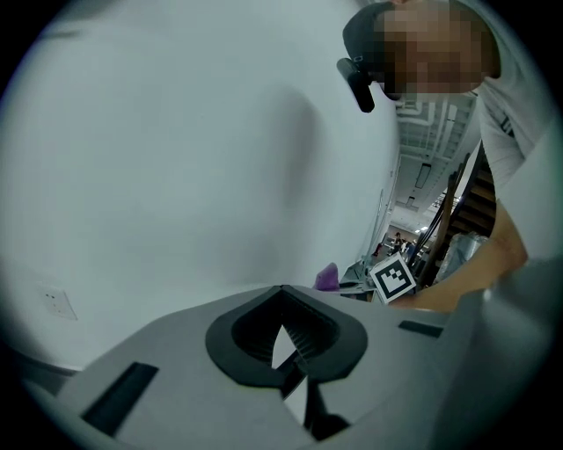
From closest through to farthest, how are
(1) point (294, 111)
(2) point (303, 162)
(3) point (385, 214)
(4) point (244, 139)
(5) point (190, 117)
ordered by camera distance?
(5) point (190, 117), (4) point (244, 139), (1) point (294, 111), (2) point (303, 162), (3) point (385, 214)

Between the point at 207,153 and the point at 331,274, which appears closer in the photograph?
the point at 207,153

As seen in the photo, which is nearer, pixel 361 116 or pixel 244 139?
pixel 244 139

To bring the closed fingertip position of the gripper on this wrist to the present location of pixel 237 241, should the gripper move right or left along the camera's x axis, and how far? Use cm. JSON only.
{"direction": "left", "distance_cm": 10.4}

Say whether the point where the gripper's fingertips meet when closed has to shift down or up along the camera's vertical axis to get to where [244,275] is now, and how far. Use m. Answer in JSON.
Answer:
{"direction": "down", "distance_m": 0.081}

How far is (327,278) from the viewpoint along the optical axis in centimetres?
27.5

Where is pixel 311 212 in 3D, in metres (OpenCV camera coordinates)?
(0.096, -0.036, 0.421)

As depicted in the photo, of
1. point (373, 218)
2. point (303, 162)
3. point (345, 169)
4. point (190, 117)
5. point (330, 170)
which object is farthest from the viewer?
point (373, 218)

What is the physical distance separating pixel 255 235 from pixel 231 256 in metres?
0.071

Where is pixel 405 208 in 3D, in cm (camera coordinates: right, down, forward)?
(513.2, -61.2, 430.9)

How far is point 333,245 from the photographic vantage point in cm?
66.5

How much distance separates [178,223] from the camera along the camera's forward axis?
0.605 feet

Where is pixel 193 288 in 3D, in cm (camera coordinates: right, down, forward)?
(-18.7, 13.9, 23.5)

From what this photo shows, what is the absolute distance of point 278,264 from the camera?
1.317 feet

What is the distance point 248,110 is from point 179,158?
0.143 m

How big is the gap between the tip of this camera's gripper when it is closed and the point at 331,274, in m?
0.208

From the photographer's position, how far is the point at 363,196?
0.749m

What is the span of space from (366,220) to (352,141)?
2.486ft

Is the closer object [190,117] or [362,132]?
[190,117]

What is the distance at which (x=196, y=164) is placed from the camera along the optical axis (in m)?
0.174

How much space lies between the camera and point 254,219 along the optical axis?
28.6cm

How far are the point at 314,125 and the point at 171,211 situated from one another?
37.3cm

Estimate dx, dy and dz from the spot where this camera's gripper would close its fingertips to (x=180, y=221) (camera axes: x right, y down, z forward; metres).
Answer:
(-0.173, -0.056, 0.076)

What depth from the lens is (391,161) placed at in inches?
48.09

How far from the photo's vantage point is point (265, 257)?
0.351 m

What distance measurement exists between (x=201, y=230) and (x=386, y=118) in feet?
4.668

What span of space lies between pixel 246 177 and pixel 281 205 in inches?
4.49
